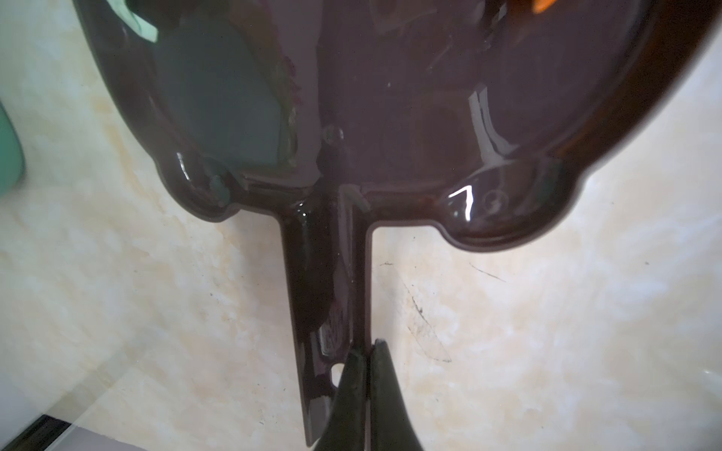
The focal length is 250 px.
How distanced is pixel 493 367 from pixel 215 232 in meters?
0.169

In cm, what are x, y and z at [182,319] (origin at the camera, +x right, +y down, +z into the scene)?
(-13.3, 7.1, 18.5)

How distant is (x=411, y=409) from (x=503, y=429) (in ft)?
0.182

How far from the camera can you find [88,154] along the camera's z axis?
0.461ft

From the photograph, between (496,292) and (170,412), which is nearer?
(496,292)

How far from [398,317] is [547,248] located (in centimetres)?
7.7

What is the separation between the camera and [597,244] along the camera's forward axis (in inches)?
3.92

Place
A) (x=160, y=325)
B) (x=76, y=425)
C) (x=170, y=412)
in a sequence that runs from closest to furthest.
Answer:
(x=160, y=325) < (x=170, y=412) < (x=76, y=425)

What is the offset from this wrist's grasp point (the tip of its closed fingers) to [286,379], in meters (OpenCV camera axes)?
(-0.056, 0.062, 0.092)

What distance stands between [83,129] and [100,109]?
0.066 ft

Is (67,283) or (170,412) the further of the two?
(170,412)

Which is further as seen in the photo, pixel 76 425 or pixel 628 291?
pixel 76 425

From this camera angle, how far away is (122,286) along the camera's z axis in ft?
0.608

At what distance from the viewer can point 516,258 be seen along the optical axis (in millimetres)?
109

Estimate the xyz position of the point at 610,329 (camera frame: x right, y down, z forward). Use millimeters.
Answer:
(110, 48, 113)

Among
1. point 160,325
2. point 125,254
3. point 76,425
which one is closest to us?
point 125,254

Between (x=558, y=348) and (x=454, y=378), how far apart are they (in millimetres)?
56

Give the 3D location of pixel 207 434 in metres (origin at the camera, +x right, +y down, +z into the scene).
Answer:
(-0.161, 0.210, 0.258)

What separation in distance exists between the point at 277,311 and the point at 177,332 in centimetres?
10.0

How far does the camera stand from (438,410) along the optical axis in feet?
0.531

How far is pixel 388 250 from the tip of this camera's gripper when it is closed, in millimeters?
47

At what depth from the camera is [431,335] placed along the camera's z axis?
138mm

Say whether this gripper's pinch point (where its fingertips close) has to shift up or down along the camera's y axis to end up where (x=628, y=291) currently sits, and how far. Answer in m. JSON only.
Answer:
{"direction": "up", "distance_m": 0.021}

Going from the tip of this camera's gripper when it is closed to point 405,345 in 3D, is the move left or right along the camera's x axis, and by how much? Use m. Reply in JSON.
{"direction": "right", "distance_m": 0.024}

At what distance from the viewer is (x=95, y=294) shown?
198mm

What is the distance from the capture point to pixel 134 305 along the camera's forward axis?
0.629 feet

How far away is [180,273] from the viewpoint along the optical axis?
16.4 cm
